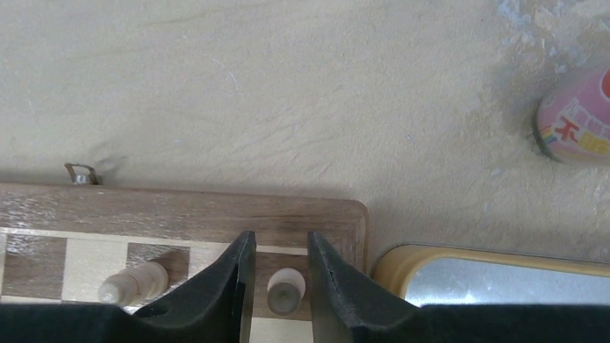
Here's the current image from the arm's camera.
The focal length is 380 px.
The Euclidean distance from the gripper fingertips to the board at x=60, y=233 is 11.3 centimetres.
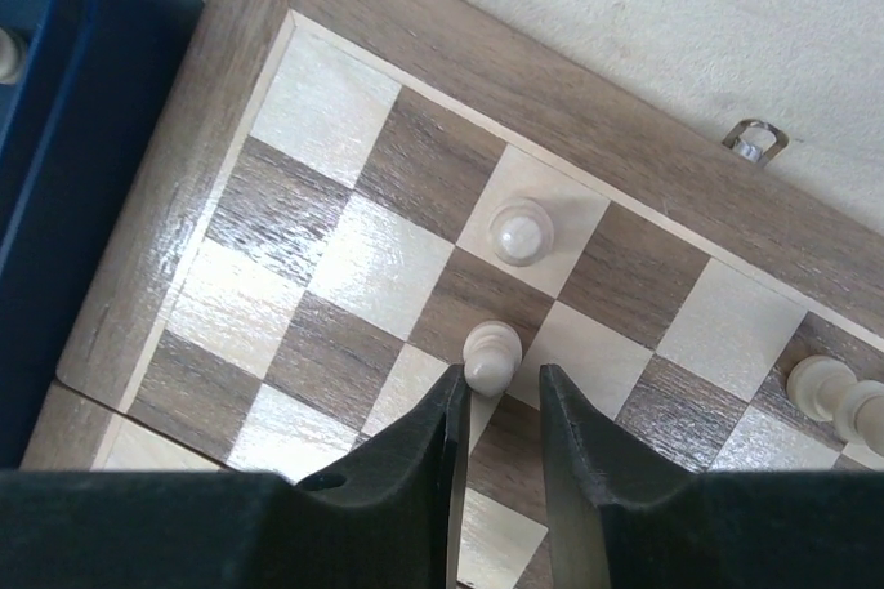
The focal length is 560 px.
The Euclidean distance from the gripper fingertips to the dark blue tray at x=50, y=147 is 11.6 centimetres.
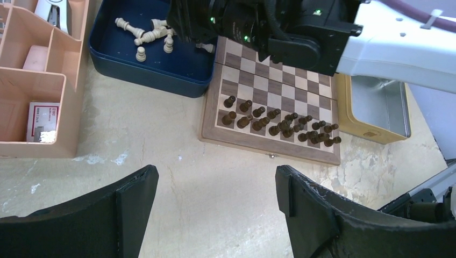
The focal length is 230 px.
The Euclidean distance from the gripper fingertips to the beige pawn at x=122, y=24 is 36.2 centimetres.
